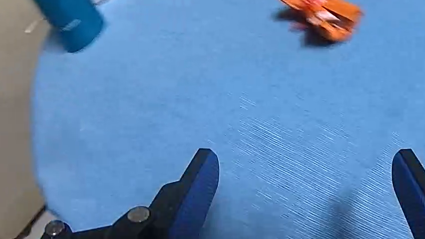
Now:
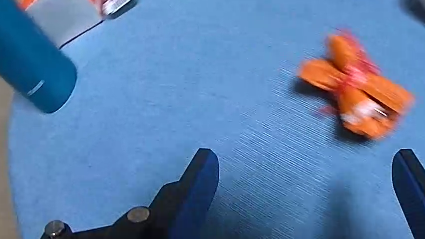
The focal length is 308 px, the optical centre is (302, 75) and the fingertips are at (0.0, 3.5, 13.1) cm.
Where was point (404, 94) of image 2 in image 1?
[356, 8]
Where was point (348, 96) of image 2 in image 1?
[312, 8]
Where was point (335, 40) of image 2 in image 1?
out of view
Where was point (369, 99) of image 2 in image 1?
[328, 12]
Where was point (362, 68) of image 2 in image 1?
out of view
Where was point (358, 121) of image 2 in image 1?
[318, 22]
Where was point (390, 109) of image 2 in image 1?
[344, 17]
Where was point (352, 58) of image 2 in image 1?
out of view
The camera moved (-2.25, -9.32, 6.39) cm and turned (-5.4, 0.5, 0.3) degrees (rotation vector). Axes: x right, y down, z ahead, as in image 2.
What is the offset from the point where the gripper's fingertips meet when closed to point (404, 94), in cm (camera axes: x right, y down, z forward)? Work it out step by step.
Match in image 1: (356, 8)
Lens distortion: small
Without the rotation = (356, 8) rotated by (5.4, -0.5, -0.3) degrees = (354, -23)
Disparity in y = -23 - 94 = -117 px
Pixels from centre = -23 - 75 = -98 px
Depth = (focal length × move down - pixels from centre × move ahead) / disparity = (308 × (-9.32) - (-98) × 6.39) / (-117) = (-2870.56 - (-626.22)) / (-117) = -2244.34 / (-117) = 19.2 cm
Right of the camera ≈ 6.6 cm
Down from the camera ≈ 1.2 cm
Offset = (right, down, depth) - fingertips = (6.6, 1.2, 19.2) - (0.0, 3.5, 13.1) = (6.6, -2.3, 6.1) cm
Between the fingers? no
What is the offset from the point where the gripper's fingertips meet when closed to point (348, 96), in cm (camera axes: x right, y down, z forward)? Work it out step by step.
Match in image 1: (312, 8)
Lens distortion: small
Without the rotation = (312, 8) rotated by (5.4, -0.5, -0.3) degrees = (309, -23)
Disparity in y = -23 - 96 = -119 px
Pixels from centre = -23 - 75 = -98 px
Depth = (focal length × move down - pixels from centre × move ahead) / disparity = (308 × (-9.32) - (-98) × 6.39) / (-119) = (-2870.56 - (-626.22)) / (-119) = -2244.34 / (-119) = 18.9 cm
Right of the camera = (x - centre x) × depth / focal length = (348 - 302) × 18.9 / 308 = 2.8 cm
Down from the camera = (y - centre y) × depth / focal length = (96 - 75) × 18.9 / 308 = 1.3 cm
Offset = (right, down, depth) - fingertips = (2.8, 1.3, 18.9) - (0.0, 3.5, 13.1) = (2.8, -2.2, 5.8) cm
Between the fingers? no
